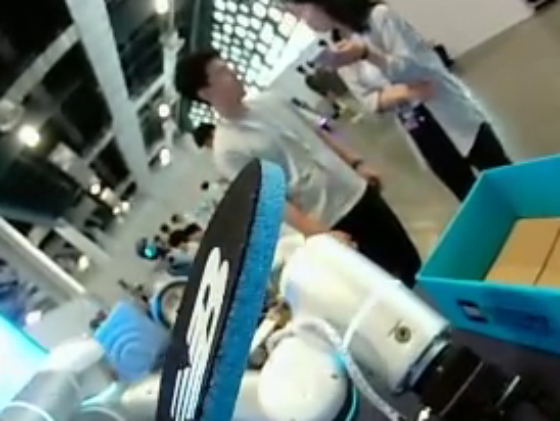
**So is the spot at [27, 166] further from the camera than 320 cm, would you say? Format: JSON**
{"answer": true}

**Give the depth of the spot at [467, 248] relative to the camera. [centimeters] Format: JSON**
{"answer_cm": 80.8}

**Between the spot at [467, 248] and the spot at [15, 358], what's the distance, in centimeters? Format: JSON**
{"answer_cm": 181.0}

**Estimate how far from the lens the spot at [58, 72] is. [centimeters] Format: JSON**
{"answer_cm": 548.9}

